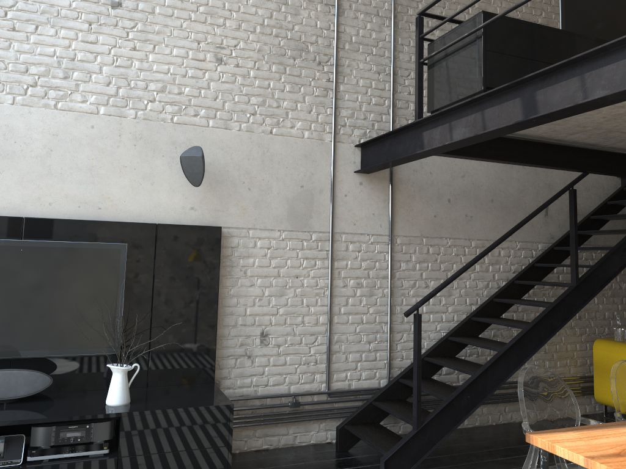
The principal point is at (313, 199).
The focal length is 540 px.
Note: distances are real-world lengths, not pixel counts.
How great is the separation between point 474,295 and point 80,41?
13.1 ft

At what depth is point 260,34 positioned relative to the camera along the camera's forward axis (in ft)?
14.9

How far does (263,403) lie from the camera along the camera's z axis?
4.25 metres

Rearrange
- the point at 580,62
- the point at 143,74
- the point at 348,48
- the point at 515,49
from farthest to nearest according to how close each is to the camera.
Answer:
the point at 348,48, the point at 143,74, the point at 515,49, the point at 580,62

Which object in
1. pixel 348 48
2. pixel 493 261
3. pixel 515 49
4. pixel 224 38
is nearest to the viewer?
pixel 515 49

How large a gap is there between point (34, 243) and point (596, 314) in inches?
210

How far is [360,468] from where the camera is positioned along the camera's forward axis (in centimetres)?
392

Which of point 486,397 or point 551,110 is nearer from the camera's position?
point 551,110

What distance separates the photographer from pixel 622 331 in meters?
5.32

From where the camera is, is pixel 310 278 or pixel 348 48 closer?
pixel 310 278

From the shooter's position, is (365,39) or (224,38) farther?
(365,39)

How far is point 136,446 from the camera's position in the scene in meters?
3.24

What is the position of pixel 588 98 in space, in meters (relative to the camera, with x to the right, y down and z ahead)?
(1.31, -0.48, 2.57)

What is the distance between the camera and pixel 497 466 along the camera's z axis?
4011 mm

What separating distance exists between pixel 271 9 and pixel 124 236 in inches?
88.3

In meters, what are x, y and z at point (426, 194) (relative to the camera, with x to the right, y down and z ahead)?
(1.05, -0.05, 5.00)

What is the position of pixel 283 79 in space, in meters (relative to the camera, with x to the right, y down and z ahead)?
(-0.25, -1.02, 4.57)

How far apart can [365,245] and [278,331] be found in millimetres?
1055

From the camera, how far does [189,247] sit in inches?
160

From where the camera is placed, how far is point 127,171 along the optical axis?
4.03 metres

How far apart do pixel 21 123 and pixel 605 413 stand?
586 centimetres

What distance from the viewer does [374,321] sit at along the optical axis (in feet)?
15.4

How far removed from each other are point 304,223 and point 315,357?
1.11 metres
